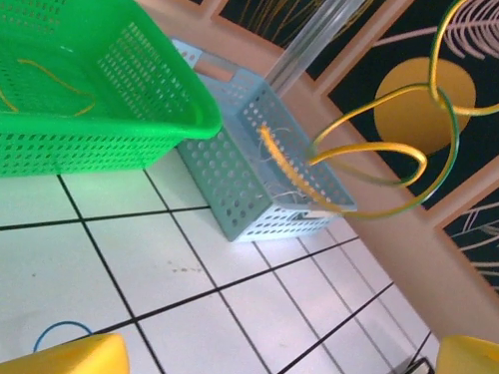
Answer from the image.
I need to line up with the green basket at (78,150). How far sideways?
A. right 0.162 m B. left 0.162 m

B

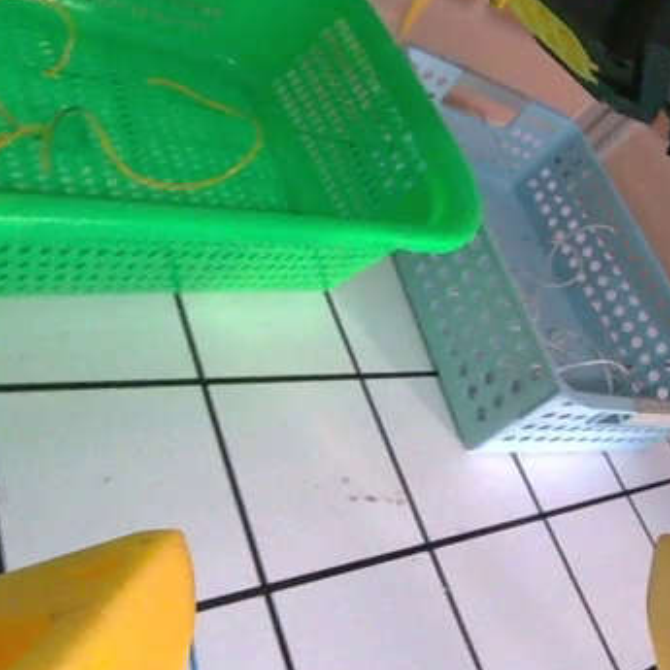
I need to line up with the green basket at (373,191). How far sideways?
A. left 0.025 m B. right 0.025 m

A

